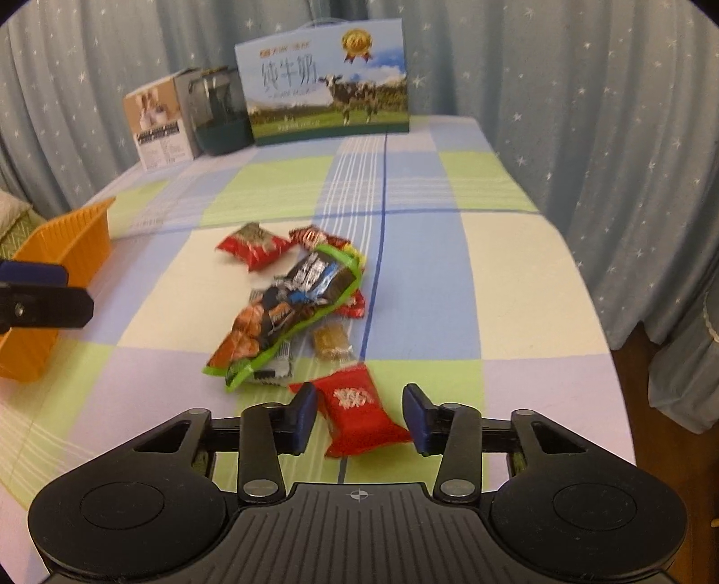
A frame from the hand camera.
(1) If I'm looking through this camera, how far away is the small white box at <157, 126>? Answer in a sentence.
Solution: The small white box at <157, 126> has a depth from the camera of 50.5 cm.
(2) If I'm looking through this camera, how far away is the red snack packet at <360, 416>? Answer in a sentence.
Solution: The red snack packet at <360, 416> has a depth from the camera of 13.9 cm.
(3) If I'm looking through this camera, how far away is the counter at <494, 279>? Answer in a sentence.
Solution: The counter at <494, 279> has a depth from the camera of 24.9 cm.
(4) If I'm looking through this camera, how far away is the milk carton box at <326, 86>? Answer in a sentence.
Solution: The milk carton box at <326, 86> has a depth from the camera of 45.6 cm.
(5) If I'm looking through this camera, how far away is the small brown sweet at <330, 342>? Answer in a sentence.
Solution: The small brown sweet at <330, 342> has a depth from the camera of 21.2 cm.
